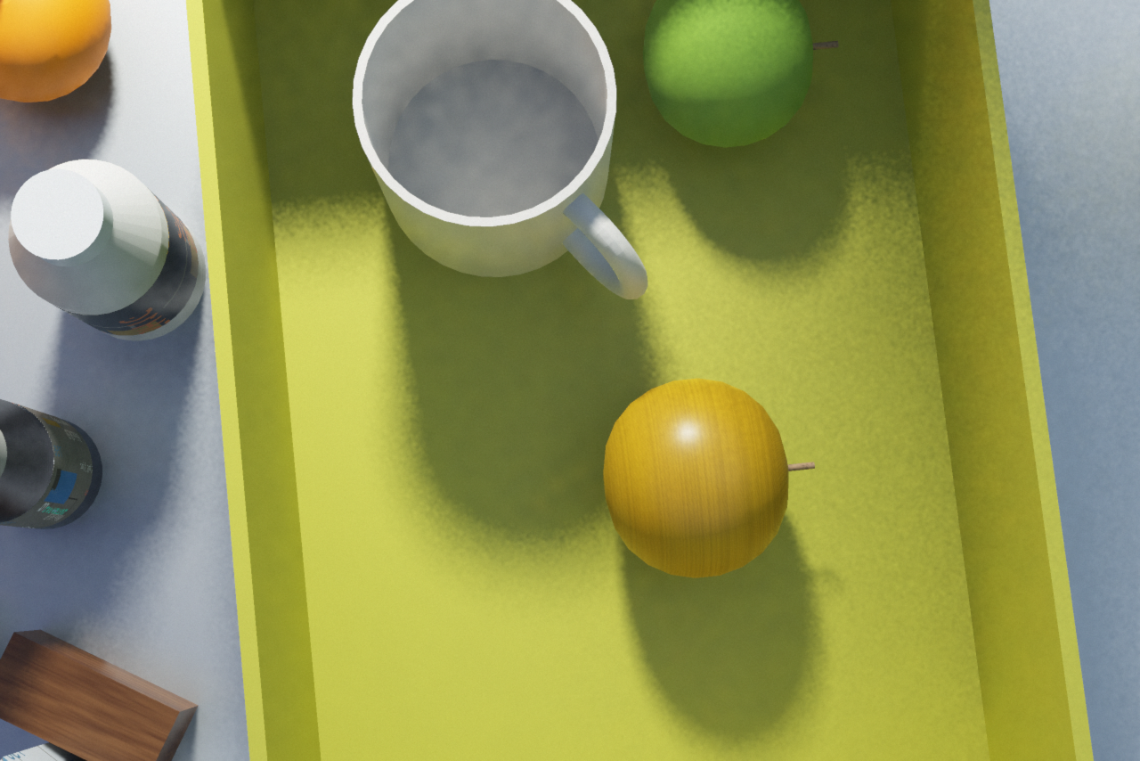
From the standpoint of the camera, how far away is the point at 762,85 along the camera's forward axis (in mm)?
632

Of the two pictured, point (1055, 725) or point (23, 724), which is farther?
point (23, 724)

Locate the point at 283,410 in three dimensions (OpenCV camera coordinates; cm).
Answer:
(-10.7, 1.1, 66.1)

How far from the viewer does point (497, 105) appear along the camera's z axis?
68.8cm

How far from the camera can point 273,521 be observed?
2.002 feet

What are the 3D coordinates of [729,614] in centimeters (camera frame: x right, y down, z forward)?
(6.0, 8.8, 67.0)

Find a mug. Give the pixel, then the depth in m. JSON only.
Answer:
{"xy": [495, 135], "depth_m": 0.686}

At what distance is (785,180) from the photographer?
2.261 feet

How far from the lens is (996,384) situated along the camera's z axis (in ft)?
1.963

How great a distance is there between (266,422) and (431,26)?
5.99 inches

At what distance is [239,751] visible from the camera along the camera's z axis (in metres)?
0.666

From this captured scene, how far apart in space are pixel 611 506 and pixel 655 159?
5.71 inches

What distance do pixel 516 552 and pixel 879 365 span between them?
0.157 m

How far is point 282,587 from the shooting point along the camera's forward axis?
61.5cm

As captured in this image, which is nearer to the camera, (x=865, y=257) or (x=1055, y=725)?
(x=1055, y=725)

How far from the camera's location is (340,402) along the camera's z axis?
678 millimetres

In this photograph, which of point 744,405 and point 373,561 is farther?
point 373,561

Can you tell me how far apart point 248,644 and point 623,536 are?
145 millimetres
